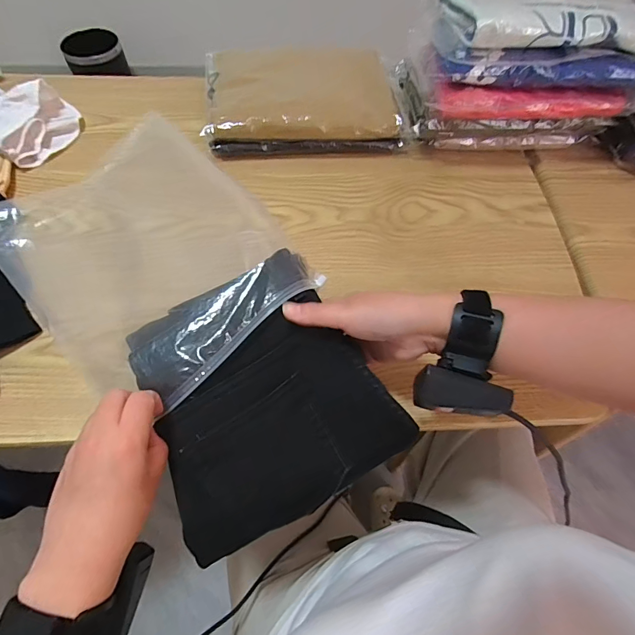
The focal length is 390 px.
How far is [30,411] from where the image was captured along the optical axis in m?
0.38

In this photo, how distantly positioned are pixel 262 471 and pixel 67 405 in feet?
0.72

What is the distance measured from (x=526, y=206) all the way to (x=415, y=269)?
19.6cm

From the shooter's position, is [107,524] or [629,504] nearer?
[107,524]

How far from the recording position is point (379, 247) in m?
0.49

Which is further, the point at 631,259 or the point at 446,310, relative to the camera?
the point at 631,259

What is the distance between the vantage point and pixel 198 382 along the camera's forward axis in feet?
1.08

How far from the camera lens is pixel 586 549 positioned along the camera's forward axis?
0.723ft

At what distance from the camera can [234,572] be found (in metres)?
0.51

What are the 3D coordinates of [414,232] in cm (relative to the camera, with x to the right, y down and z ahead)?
(12.6, -10.9, 49.7)

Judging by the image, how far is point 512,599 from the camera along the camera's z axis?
201 millimetres

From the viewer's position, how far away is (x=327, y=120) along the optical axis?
0.53m

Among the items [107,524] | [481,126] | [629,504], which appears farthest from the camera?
[629,504]

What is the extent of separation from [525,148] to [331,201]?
12.46 inches

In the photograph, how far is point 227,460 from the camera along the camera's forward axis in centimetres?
31.7

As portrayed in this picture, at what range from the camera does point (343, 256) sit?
19.07 inches

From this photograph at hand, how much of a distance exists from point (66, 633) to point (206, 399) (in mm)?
162

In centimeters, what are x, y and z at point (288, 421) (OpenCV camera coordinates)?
(-2.4, 8.8, 32.4)

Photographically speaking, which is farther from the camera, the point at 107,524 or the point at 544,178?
the point at 544,178

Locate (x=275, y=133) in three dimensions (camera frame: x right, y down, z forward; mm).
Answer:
(-57, -251, 527)

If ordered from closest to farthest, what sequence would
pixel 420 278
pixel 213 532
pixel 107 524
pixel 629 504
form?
pixel 107 524, pixel 213 532, pixel 420 278, pixel 629 504

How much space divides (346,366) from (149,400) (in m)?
0.16

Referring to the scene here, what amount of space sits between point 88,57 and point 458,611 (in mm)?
2107
